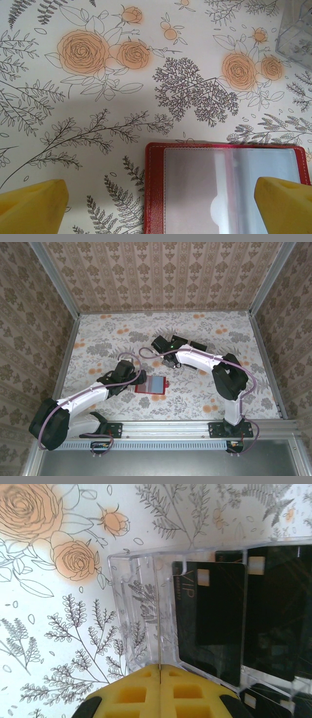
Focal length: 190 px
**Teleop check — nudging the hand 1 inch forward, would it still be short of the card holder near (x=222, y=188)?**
yes

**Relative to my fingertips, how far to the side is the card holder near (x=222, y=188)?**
Roughly 2.1 inches to the right for the card holder near (x=222, y=188).

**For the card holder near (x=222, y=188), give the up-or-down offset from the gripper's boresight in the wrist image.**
Shift 2.0 inches down to line up.

